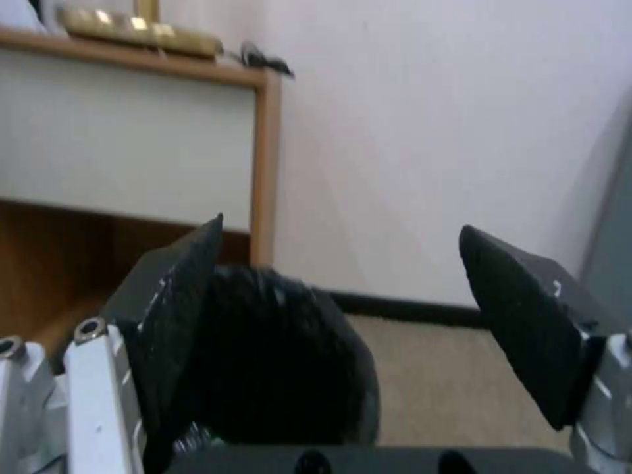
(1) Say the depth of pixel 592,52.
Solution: From the viewpoint of this photo, pixel 592,52 is 72.1 cm away.
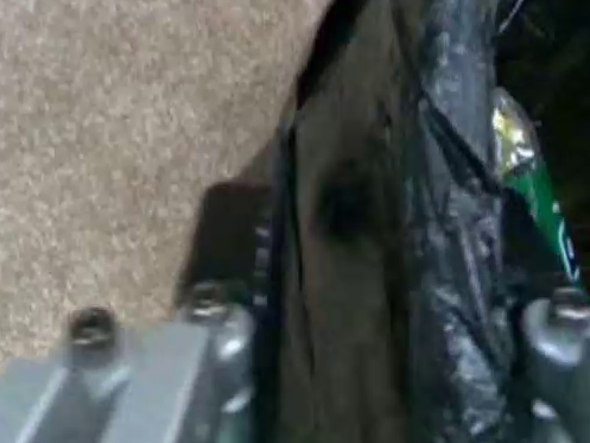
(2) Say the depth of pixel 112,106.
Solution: From the viewpoint of this photo, pixel 112,106 is 31.9 cm away.
